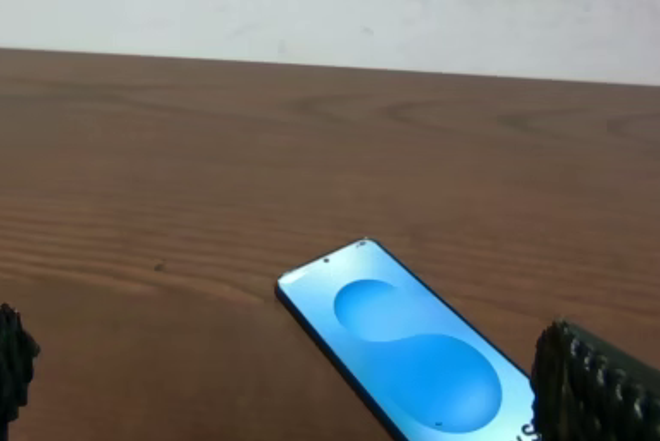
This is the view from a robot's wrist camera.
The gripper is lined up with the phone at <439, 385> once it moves three inches right and six inches down.
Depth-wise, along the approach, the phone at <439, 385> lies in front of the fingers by five inches.
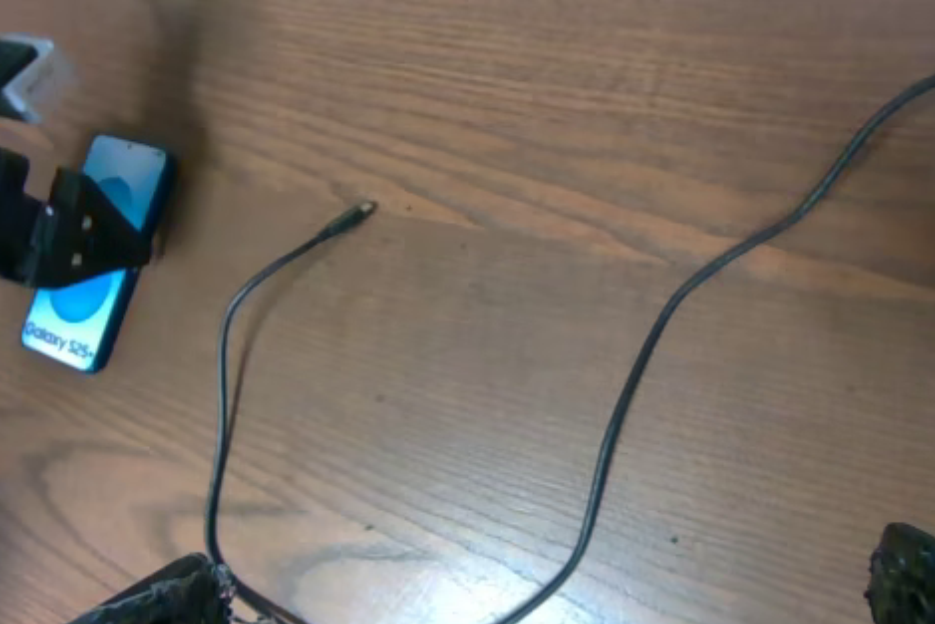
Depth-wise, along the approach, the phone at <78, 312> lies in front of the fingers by thirteen inches.
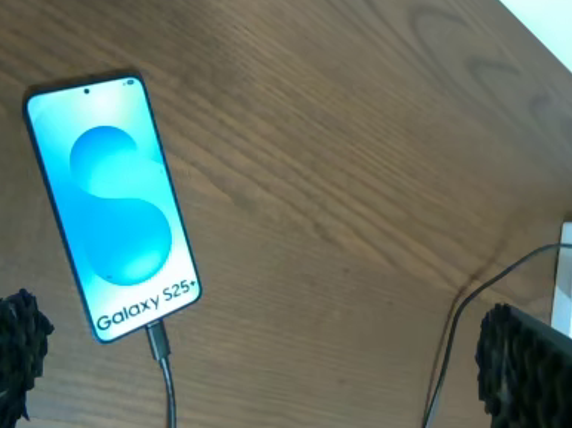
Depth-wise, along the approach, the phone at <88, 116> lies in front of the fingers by eight inches.
